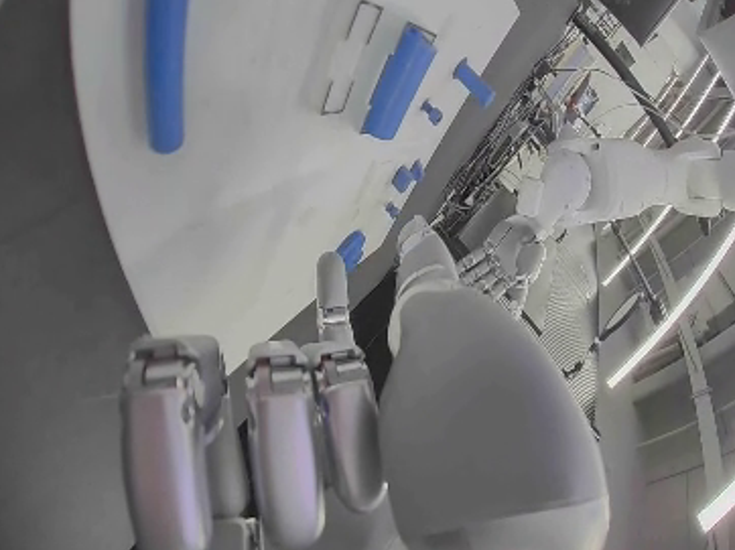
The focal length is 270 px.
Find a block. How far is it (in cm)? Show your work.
Pixel: (403, 78)
Endpoints: (372, 135), (424, 32)
Span in the image = √((424 − 372)² + (135 − 32)²) = 115 px
Physical span ≈ 6.4 cm
Distance = focal length × physical span / span in the image = 270 × 6.4 / 115 = 15.0 cm
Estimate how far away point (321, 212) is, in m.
0.24
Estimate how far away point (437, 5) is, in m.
0.14
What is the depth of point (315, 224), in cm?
24.9
